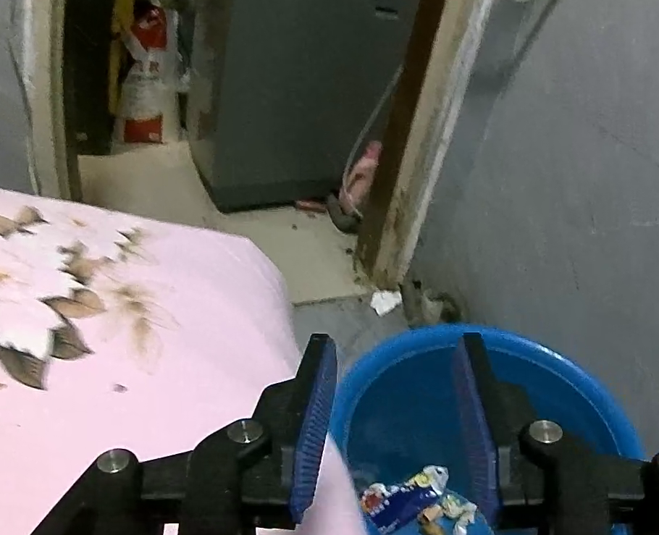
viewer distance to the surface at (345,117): 1143 mm
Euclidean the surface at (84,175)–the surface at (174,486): 1453 mm
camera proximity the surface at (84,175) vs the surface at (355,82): the surface at (355,82)
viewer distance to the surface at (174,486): 72 mm
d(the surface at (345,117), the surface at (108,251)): 968 mm
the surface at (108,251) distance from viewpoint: 278 mm
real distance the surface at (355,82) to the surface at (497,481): 1139 mm
